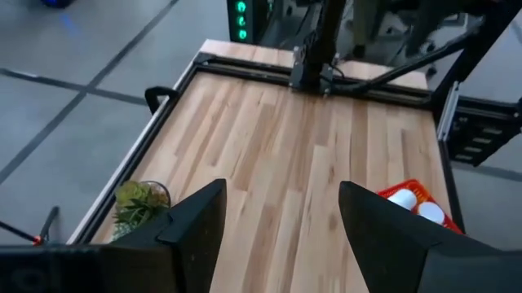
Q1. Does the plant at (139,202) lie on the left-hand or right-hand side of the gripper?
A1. left

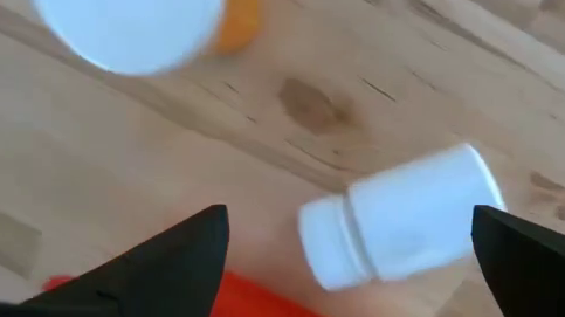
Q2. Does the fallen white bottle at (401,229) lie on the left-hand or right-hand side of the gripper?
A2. right

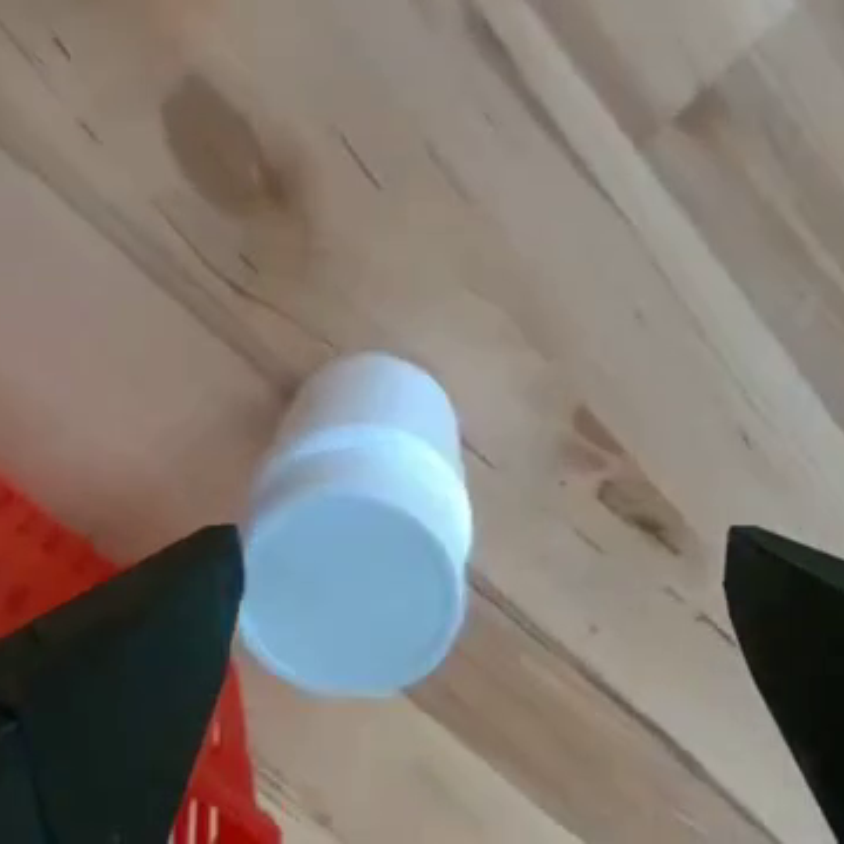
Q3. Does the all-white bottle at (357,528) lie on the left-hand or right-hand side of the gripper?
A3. left

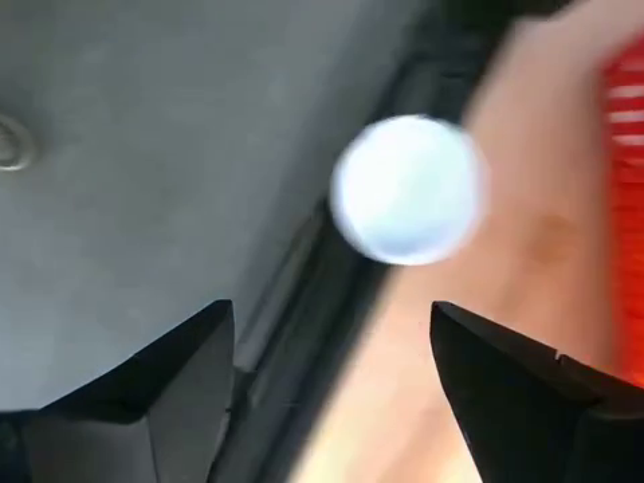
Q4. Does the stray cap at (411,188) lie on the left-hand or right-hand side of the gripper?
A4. right

